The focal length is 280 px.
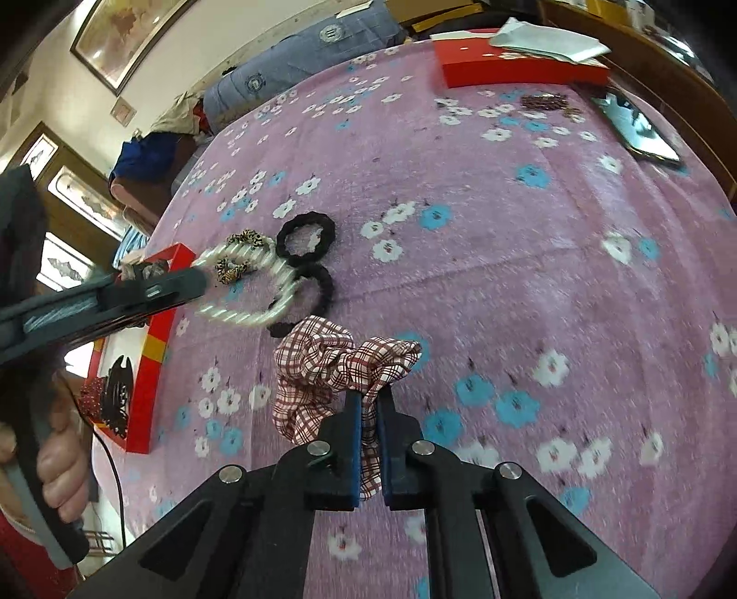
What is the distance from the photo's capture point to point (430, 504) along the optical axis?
0.061 meters

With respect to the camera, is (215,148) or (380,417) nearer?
(380,417)

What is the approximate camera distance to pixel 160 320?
26.7 centimetres

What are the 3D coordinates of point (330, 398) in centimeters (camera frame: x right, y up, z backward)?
(-1.6, -3.8, -12.9)

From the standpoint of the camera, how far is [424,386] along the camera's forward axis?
0.485ft

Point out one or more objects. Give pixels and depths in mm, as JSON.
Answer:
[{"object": "bed", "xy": [507, 277], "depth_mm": 151}, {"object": "plaid scrunchie", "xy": [323, 364], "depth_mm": 127}]

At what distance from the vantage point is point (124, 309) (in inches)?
3.59

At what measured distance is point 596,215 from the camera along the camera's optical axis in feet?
0.443

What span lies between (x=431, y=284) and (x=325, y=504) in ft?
0.450

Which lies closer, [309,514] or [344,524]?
[309,514]

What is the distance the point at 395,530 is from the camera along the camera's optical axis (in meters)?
0.121

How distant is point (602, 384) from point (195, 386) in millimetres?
307

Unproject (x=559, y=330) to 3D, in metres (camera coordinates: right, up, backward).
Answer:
(0.106, -0.007, -0.127)

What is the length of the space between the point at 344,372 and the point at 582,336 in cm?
12.8

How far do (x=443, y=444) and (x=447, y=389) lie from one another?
0.030m

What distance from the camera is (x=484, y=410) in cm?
13.0

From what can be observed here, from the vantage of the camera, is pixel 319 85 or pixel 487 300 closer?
pixel 487 300

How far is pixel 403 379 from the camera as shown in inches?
6.08
